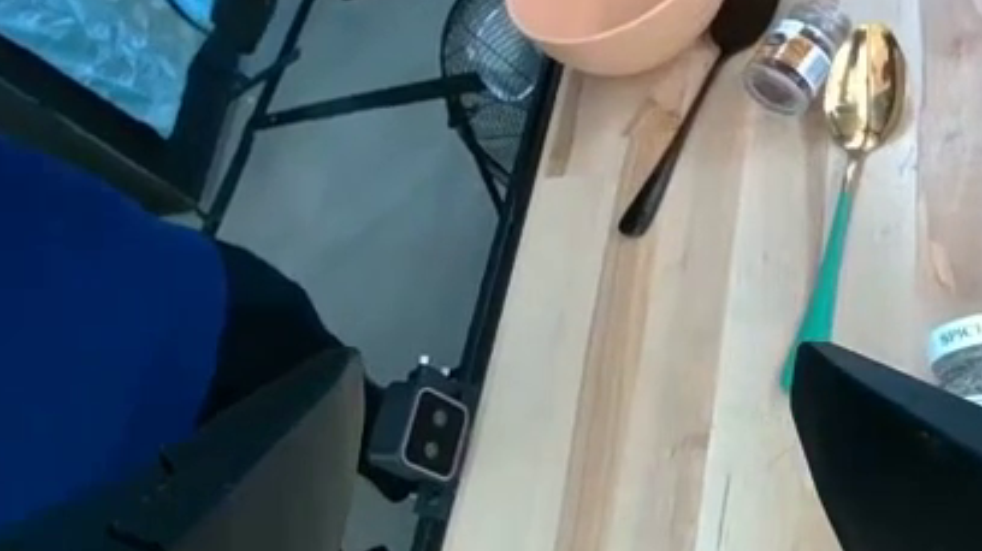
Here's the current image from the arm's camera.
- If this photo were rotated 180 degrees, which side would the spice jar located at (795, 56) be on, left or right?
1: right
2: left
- 2
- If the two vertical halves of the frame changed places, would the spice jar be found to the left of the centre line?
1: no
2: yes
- 2
